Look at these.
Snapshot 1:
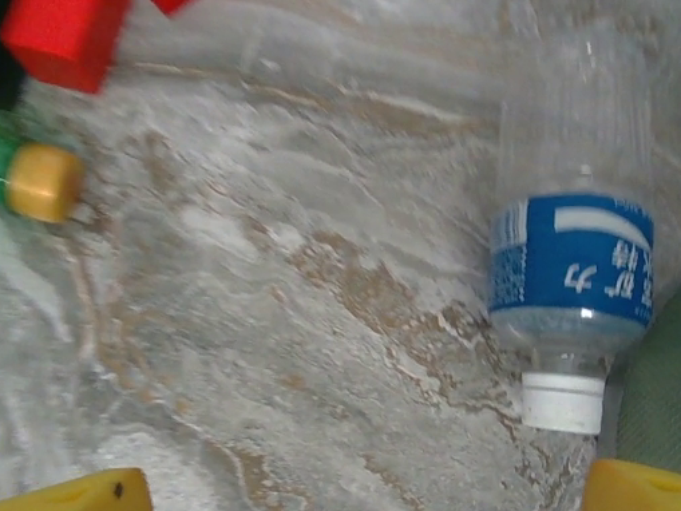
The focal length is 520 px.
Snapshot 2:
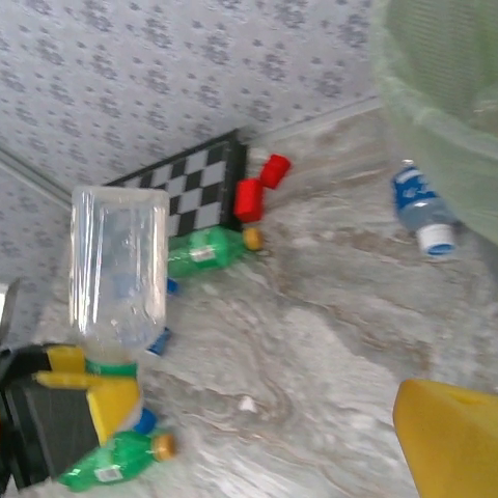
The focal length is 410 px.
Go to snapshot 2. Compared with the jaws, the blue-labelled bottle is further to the right in the image.
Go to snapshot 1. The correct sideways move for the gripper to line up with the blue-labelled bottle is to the right.
